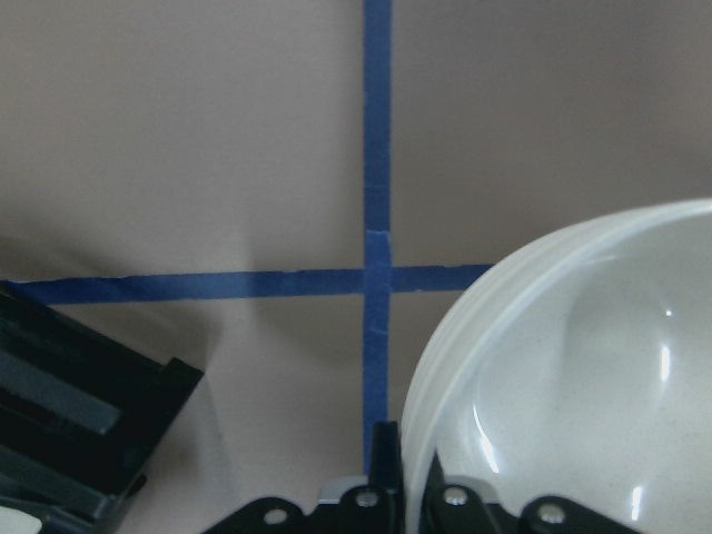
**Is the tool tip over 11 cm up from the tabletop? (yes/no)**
No.

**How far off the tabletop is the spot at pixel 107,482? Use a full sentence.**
The spot at pixel 107,482 is 7.3 cm above the tabletop.

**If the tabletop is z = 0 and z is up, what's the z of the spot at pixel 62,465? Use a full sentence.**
The spot at pixel 62,465 is 7.5 cm above the tabletop.

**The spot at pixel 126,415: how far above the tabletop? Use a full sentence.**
Relative to the tabletop, the height of the spot at pixel 126,415 is 4.3 cm.

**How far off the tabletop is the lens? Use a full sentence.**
The lens's height over the tabletop is 19.1 cm.

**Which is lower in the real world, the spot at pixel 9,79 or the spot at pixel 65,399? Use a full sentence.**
The one that's lower is the spot at pixel 9,79.

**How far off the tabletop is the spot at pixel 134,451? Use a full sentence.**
The spot at pixel 134,451 is 5.7 cm above the tabletop.

